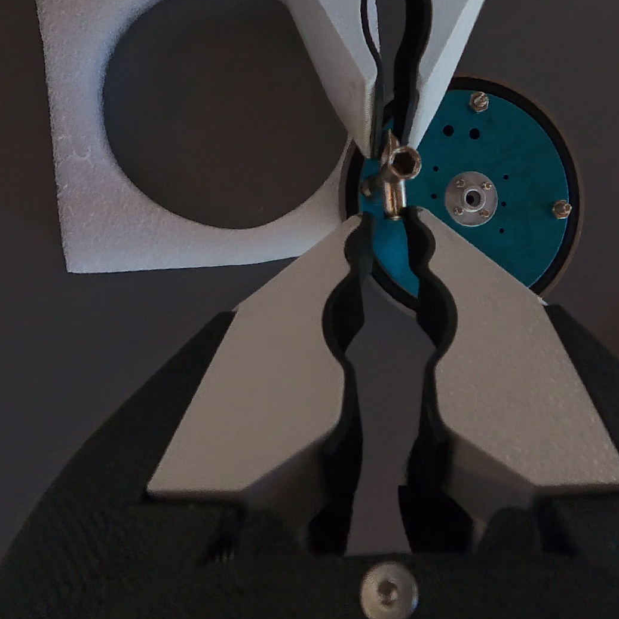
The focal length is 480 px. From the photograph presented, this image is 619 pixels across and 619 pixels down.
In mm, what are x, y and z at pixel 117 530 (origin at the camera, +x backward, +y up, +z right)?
(-68, -26, -22)

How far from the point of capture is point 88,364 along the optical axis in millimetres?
199

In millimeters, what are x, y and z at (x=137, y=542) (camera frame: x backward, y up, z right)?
(-67, -27, -19)

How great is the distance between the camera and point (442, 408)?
0.244 feet

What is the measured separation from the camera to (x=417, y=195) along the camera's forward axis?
0.166 metres

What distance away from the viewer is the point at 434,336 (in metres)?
0.104

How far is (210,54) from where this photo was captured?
185 millimetres

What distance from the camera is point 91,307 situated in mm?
196

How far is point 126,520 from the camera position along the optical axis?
0.227 ft

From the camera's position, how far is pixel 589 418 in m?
0.069

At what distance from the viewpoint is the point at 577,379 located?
7.5cm
